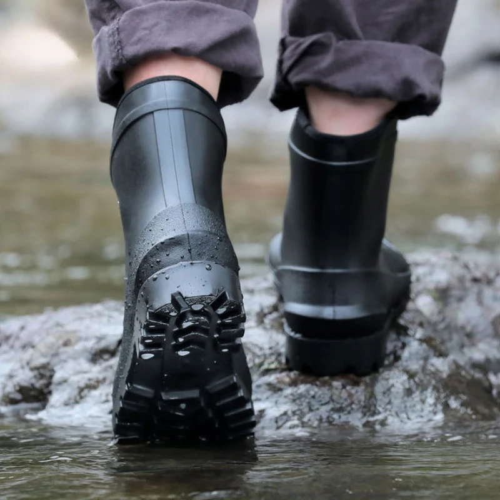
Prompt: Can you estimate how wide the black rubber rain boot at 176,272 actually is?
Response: 3.8 in

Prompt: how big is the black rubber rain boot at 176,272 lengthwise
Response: 12.5 in

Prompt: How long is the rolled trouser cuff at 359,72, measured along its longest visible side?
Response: 6.2 in

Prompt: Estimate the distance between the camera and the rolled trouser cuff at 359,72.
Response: 43.5 in

